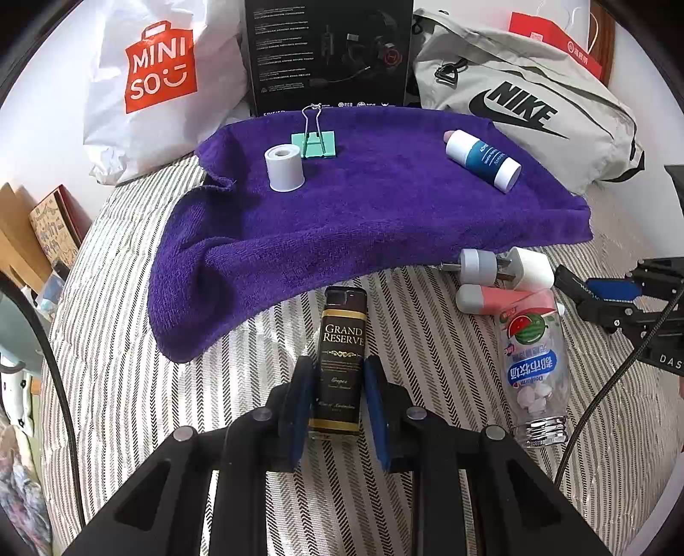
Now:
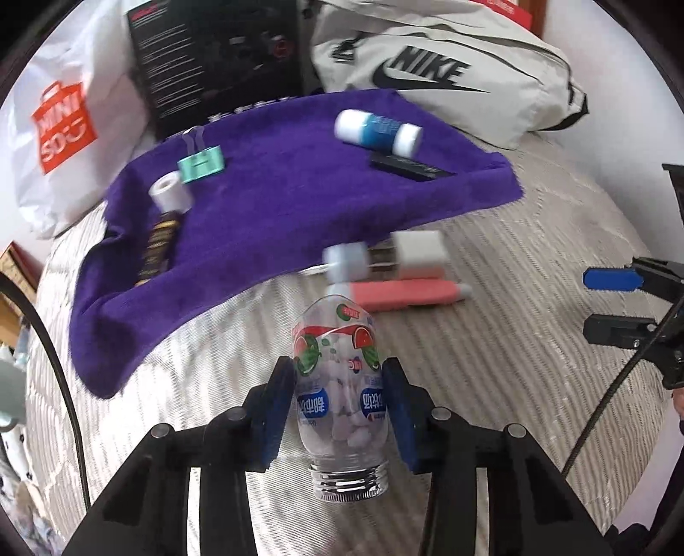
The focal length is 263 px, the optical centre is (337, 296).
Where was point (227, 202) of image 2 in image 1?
[347, 186]
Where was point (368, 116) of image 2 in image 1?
[476, 141]
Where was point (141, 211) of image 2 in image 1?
[242, 172]
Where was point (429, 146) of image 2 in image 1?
[524, 180]
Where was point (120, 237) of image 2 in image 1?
[227, 188]
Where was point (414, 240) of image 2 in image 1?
[530, 258]
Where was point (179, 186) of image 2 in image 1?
[298, 159]
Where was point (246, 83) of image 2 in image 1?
[353, 81]
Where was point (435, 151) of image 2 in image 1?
[528, 185]
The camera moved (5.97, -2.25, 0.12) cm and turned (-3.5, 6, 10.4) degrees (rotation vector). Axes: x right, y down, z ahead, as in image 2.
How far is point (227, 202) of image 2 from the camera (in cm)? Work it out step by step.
In image 1: (347, 186)
Lens distortion: too large to triangulate
Estimated depth ≈ 19.1 cm
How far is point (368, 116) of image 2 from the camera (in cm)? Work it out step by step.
In image 1: (476, 141)
Lens distortion: too large to triangulate
Estimated depth ≈ 20.2 cm
